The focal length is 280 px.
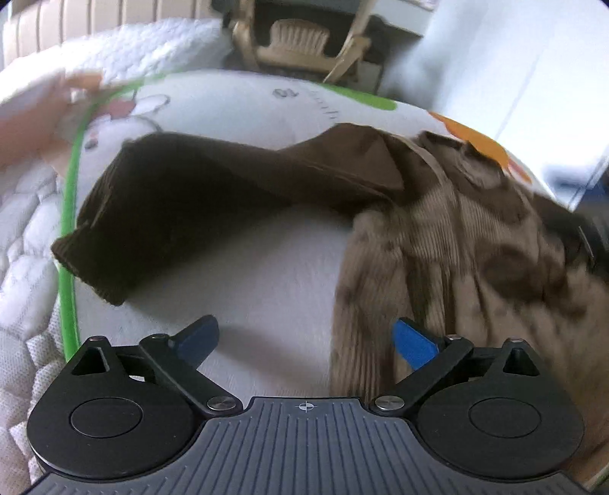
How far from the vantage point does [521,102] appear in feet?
2.117

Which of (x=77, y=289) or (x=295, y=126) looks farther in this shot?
(x=295, y=126)

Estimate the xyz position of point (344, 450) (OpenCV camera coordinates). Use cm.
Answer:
(0.8, 3.8, 4.5)

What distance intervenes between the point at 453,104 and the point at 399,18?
0.546 m

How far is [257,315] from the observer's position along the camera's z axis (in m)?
0.156

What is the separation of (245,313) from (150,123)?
249 mm

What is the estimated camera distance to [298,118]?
30.3 cm

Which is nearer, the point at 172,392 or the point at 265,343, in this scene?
the point at 172,392

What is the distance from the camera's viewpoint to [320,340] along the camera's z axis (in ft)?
0.503

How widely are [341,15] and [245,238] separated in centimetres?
96.1

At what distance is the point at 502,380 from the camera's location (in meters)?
0.059

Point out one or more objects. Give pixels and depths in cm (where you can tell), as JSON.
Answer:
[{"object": "white printed mat", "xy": [243, 259], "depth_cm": 16.8}, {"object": "brown corduroy garment", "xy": [437, 244]}]

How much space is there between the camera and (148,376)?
7.8cm

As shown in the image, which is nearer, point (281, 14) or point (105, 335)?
point (105, 335)

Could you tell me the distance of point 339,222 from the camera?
19.8 centimetres

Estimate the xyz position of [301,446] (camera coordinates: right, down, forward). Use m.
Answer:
(-0.001, 0.038, 0.046)

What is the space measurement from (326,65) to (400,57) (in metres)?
1.057

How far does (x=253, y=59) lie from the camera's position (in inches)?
31.45
